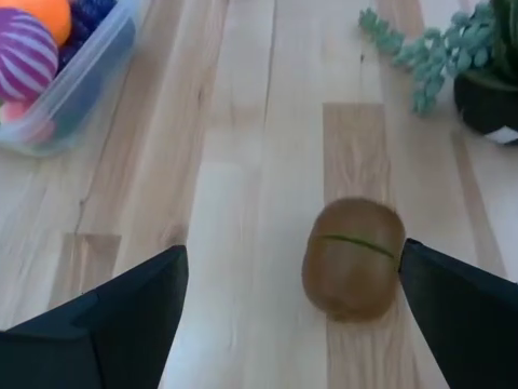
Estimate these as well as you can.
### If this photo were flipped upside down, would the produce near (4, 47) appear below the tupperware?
yes

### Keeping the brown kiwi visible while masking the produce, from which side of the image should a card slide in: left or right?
left

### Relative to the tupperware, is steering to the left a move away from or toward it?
toward

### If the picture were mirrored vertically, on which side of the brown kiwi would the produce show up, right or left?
left

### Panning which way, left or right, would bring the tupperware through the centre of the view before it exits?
left

